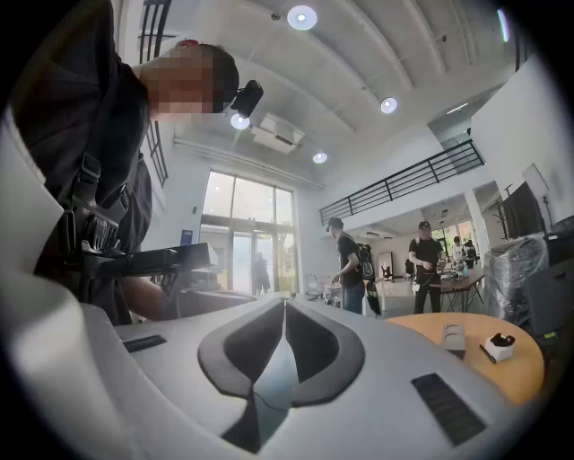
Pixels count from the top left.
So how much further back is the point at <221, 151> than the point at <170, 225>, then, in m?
0.98 metres
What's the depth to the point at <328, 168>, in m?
6.21 metres
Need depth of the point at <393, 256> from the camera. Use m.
6.17 metres
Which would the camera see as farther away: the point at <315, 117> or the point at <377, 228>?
the point at <377, 228>
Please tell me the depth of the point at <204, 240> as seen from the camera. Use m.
3.80 metres
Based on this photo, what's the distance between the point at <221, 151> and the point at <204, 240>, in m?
3.03 metres
